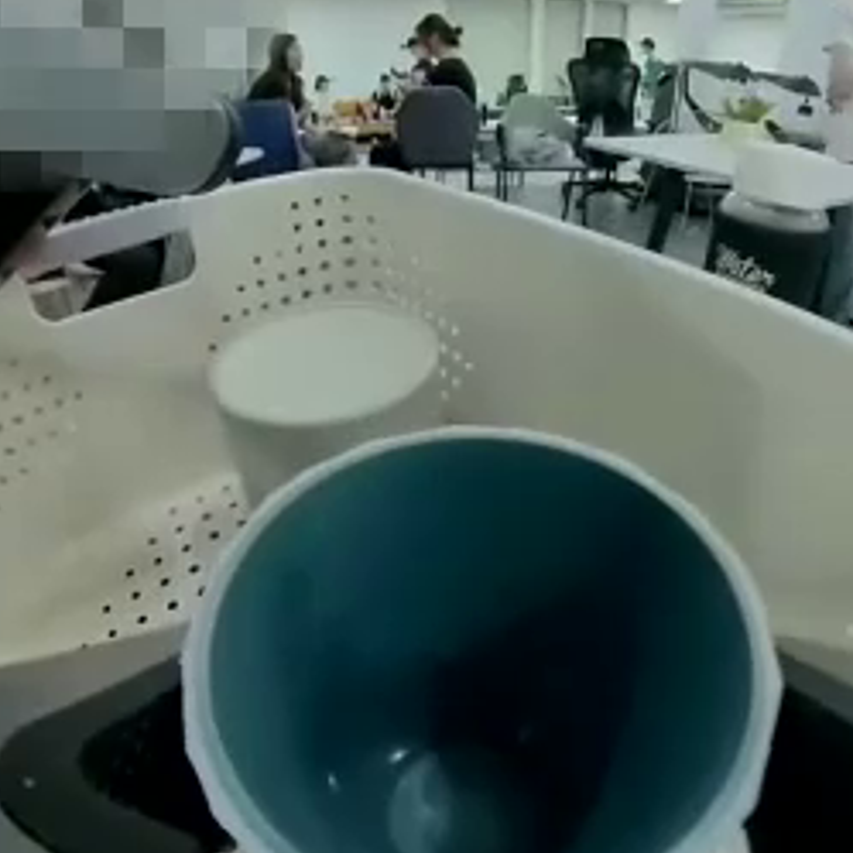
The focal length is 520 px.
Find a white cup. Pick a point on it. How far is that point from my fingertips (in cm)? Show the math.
Where the fingertips would meet: at (462, 626), depth ~ 10.7 cm
White cup: at (306, 388), depth ~ 16.0 cm
Forward = object depth - fingertip depth = 16.0 - 10.7 = 5.3 cm
Right of the fingertips ~ -5.3 cm
Down from the fingertips ~ -5.1 cm
Distance = sqrt(forward**2 + right**2 + down**2) = sqrt(5.3**2 + (-5.3)**2 + (-5.1)**2) = 9.1 cm
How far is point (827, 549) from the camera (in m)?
0.112
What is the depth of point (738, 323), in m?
0.120
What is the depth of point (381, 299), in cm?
25.3
